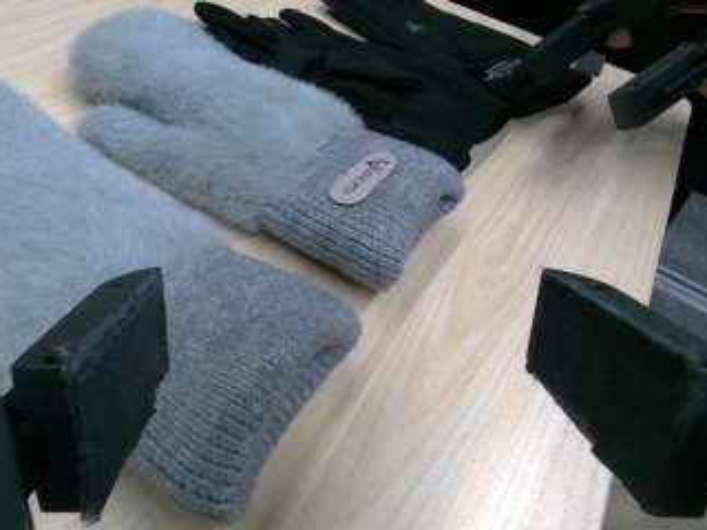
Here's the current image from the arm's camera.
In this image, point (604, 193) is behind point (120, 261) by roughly 5.4in.
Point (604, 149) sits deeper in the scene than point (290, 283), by 6.5in.
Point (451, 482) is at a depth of 6.3in.
